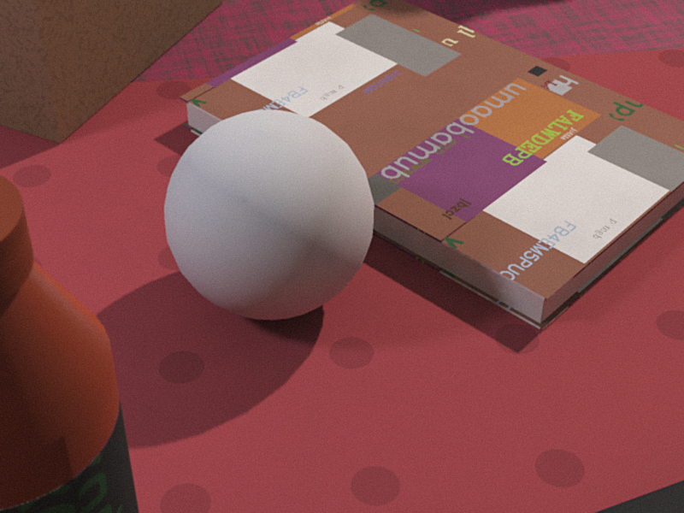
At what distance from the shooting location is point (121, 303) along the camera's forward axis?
40.6cm

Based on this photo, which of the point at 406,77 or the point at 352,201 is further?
the point at 406,77

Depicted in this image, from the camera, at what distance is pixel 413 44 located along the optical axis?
0.51 metres

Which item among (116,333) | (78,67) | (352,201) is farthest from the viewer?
(78,67)

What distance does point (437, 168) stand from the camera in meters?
0.44

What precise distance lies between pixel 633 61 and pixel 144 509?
0.987 feet

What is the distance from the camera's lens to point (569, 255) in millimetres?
404

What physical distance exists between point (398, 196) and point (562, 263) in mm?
64

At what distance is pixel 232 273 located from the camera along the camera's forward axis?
1.188ft

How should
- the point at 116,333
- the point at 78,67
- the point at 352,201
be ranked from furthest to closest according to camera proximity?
1. the point at 78,67
2. the point at 116,333
3. the point at 352,201

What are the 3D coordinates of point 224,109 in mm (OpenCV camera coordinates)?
(-45, -57, 469)

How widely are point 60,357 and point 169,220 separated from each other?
0.14 meters

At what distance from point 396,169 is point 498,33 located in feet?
0.43

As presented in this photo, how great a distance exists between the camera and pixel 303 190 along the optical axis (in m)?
0.36

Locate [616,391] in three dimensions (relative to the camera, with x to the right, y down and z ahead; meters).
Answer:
(0.085, 0.042, 0.376)

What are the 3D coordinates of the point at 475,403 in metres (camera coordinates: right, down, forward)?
(0.041, 0.045, 0.372)

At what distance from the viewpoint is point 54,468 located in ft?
0.79

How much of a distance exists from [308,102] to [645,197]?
5.29 inches

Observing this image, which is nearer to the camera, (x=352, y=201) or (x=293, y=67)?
(x=352, y=201)

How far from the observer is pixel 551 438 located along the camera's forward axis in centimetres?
36.1

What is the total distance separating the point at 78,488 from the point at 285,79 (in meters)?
0.27

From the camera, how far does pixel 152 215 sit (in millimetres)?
442
